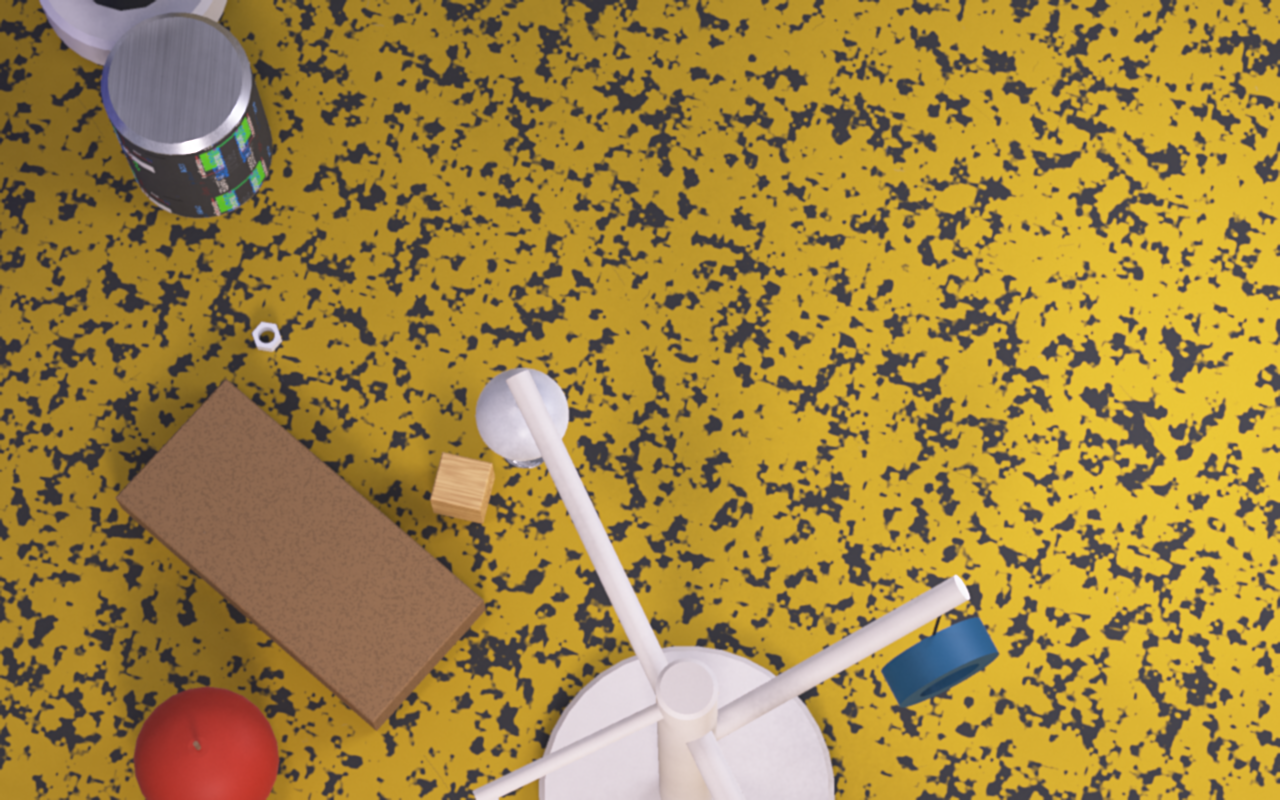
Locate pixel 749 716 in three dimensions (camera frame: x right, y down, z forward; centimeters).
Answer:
(5.0, 14.3, 174.0)

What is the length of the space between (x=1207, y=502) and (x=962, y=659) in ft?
0.679

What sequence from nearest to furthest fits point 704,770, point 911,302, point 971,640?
point 704,770
point 971,640
point 911,302

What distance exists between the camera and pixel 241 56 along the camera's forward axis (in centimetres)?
188.5

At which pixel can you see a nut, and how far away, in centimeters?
[267, 328], 195.8 centimeters

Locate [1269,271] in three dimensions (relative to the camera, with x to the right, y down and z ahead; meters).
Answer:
(0.322, -0.066, 1.964)

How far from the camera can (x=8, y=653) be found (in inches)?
75.54

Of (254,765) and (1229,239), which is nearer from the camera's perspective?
(254,765)

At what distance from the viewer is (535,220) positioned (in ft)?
6.480

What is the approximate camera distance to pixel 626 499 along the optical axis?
1.936 metres

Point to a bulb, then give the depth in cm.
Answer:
(509, 420), 175.8 cm

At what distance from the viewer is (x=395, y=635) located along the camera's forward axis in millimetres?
1894

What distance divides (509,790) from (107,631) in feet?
1.175

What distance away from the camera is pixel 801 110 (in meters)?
1.989

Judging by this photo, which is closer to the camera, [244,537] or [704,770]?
[704,770]

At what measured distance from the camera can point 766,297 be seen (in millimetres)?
1963

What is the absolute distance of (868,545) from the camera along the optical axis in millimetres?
1928

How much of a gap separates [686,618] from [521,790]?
0.119m

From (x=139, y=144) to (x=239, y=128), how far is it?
50mm
